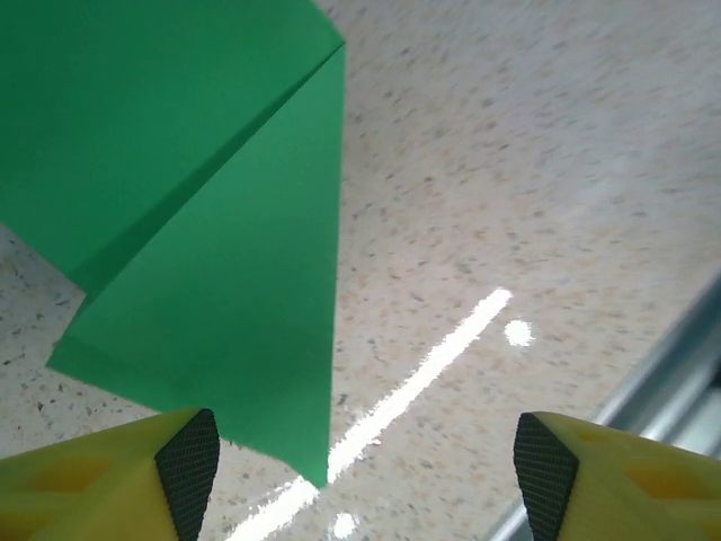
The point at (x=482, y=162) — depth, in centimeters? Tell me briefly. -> The z-distance from the camera to the point at (x=482, y=162) is 20.2 centimeters.
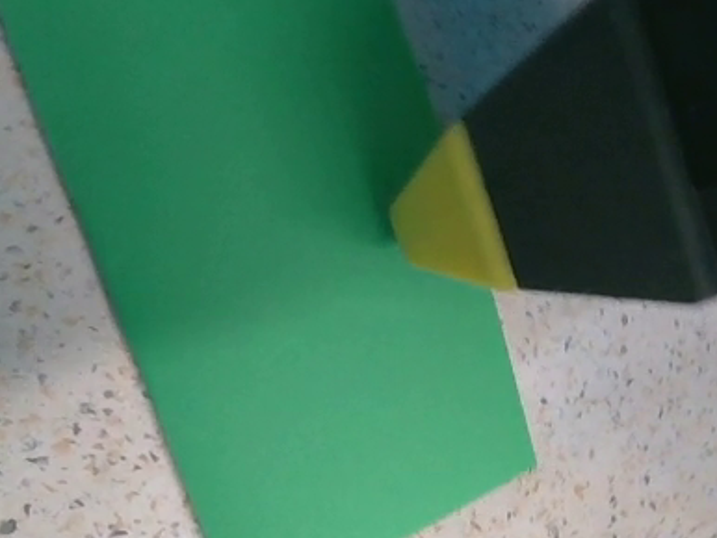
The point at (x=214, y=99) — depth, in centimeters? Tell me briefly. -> The z-distance from the camera to the point at (x=214, y=99) is 18.3 centimeters.
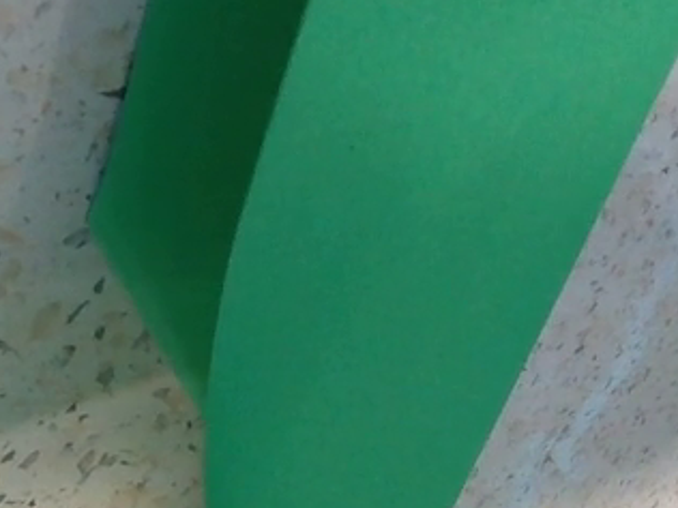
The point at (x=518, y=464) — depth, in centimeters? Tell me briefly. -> The z-distance from the camera to the point at (x=518, y=464) is 20.6 centimeters.
